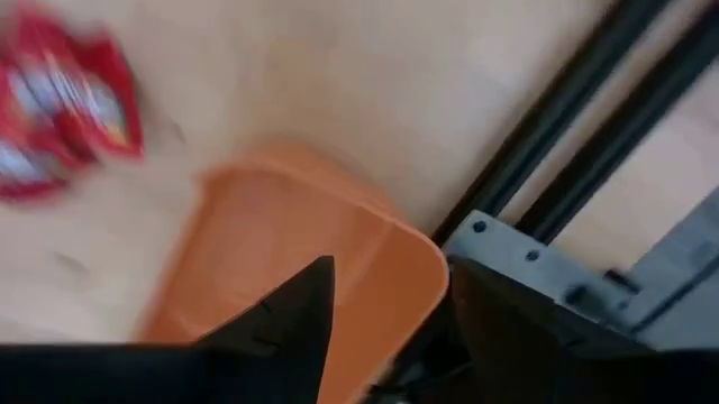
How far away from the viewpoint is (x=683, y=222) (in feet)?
1.020

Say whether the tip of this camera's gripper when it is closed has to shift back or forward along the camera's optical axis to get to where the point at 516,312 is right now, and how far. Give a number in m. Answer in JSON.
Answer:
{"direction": "back", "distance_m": 0.038}

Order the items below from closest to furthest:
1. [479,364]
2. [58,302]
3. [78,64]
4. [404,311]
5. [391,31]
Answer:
[479,364], [78,64], [391,31], [404,311], [58,302]

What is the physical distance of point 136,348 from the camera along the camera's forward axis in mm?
36

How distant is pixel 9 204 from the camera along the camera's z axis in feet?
0.754

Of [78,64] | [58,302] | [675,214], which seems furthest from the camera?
[675,214]

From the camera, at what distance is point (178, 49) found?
203mm

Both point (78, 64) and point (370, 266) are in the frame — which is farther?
point (370, 266)

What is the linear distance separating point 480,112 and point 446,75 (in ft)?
0.117

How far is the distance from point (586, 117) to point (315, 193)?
0.648 feet

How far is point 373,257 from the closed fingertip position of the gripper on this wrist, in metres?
0.167

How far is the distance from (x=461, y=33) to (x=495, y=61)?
0.029m

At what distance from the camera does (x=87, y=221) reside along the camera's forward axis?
24.2 centimetres

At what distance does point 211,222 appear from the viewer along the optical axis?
0.256m

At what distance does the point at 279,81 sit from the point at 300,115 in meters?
0.023

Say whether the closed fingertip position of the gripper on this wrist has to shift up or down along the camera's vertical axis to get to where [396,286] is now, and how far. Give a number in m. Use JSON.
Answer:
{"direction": "down", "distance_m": 0.038}

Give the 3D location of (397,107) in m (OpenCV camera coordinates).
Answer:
(0.023, -0.063, 0.235)

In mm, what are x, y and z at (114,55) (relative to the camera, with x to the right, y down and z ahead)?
(-130, -79, 191)

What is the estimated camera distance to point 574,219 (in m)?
0.289

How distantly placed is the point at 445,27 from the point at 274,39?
0.101 meters

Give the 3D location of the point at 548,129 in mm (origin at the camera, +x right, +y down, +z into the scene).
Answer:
(127, -51, 245)

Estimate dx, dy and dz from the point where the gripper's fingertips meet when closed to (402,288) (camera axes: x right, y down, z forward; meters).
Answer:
(0.017, 0.038, 0.136)

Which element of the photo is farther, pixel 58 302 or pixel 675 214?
pixel 675 214

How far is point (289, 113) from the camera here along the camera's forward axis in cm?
22.8

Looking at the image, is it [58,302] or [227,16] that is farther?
[58,302]

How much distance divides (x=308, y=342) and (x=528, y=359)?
1.65 inches

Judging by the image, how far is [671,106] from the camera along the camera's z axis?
243mm
